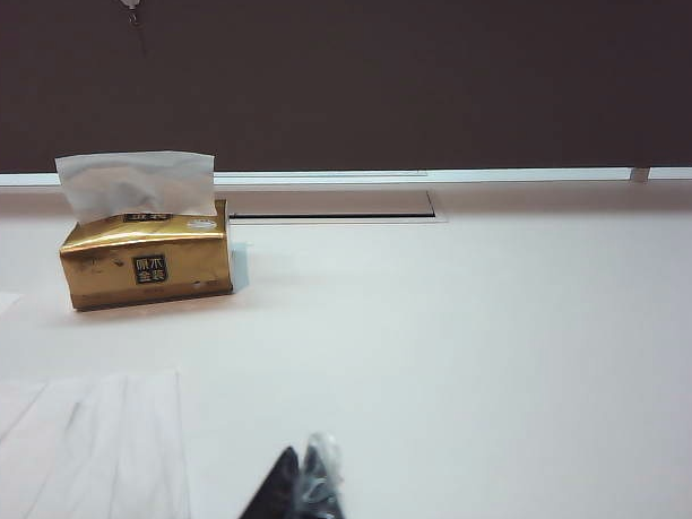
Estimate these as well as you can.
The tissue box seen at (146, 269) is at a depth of 17.5 in.
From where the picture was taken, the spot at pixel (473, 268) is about 20.2 in away.
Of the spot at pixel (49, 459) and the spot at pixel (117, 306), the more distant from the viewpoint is the spot at pixel (117, 306).
